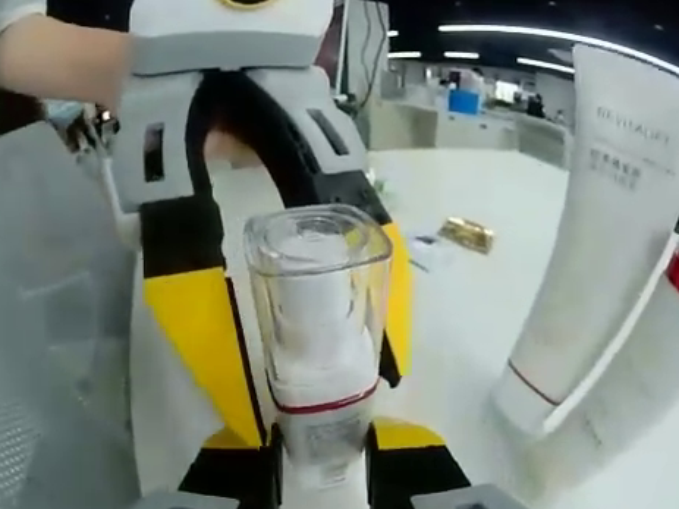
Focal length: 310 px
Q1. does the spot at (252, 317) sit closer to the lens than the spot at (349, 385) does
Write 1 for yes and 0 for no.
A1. 0

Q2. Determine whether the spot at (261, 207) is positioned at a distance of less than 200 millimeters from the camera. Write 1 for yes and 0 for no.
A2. 0

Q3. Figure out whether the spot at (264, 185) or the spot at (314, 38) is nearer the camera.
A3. the spot at (314, 38)

